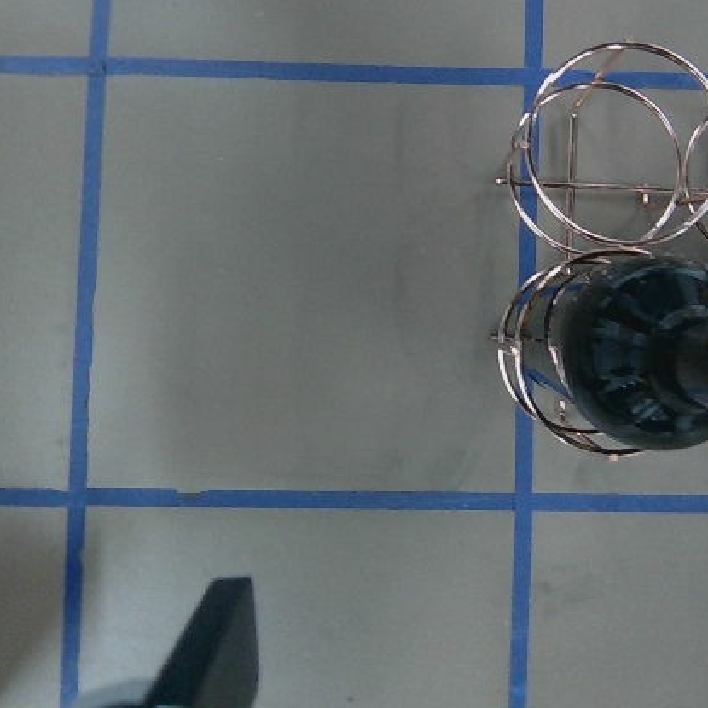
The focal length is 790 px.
Please give the horizontal and the vertical move that line up the jaws with the bottle at pixel x=650, y=342. I need it in centimetres. -> right 5.8 cm, up 3.6 cm
So how far away from us is the bottle at pixel x=650, y=342 in this picture in centimetres? -> about 25.5 cm
